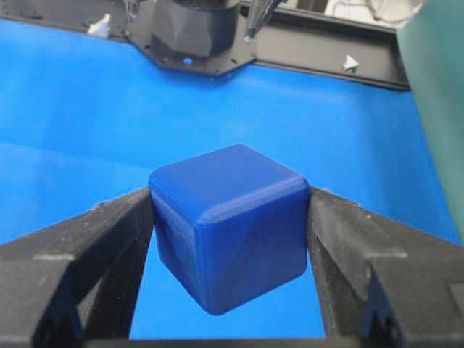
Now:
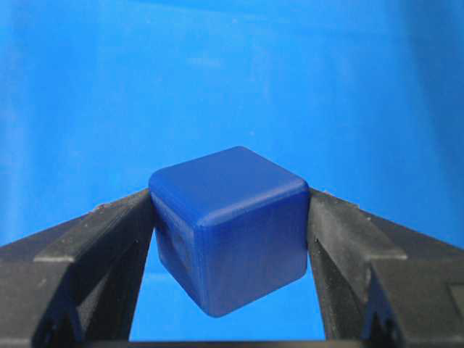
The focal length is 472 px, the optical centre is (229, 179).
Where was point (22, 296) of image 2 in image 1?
on the gripper
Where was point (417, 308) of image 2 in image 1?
on the gripper
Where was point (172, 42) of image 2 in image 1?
hidden
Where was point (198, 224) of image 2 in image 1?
moved
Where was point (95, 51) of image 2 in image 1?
hidden
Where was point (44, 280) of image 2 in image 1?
on the gripper
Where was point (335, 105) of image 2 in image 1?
hidden
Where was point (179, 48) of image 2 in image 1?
hidden
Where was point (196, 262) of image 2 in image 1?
moved
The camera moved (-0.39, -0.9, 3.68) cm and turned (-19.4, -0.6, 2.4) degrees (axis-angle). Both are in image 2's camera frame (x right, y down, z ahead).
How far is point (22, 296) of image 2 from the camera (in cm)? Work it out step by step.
In image 1: it moves with the camera, so can't triangulate
Estimated depth ≈ 7.9 cm
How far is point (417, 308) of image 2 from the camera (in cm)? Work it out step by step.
In image 1: it moves with the camera, so can't triangulate
Estimated depth ≈ 7.7 cm
